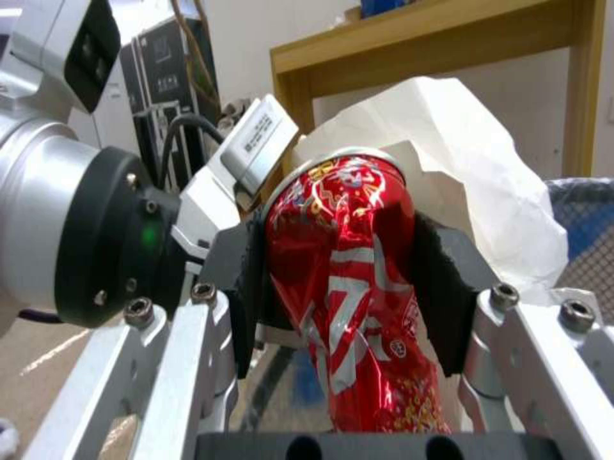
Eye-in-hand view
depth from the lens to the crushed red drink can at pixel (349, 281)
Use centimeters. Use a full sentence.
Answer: The camera is separated from the crushed red drink can at pixel (349, 281) by 10.0 centimetres.
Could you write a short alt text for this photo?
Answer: A robotic gripper holds a crushed red can in a room with wooden furniture and a crumpled white sheet behind it.
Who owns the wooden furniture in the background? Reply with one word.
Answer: Unknown
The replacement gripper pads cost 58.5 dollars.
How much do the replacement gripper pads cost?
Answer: 58.5 dollars
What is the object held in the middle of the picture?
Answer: It is a crumpled red can with colourful decorations and white lettering.
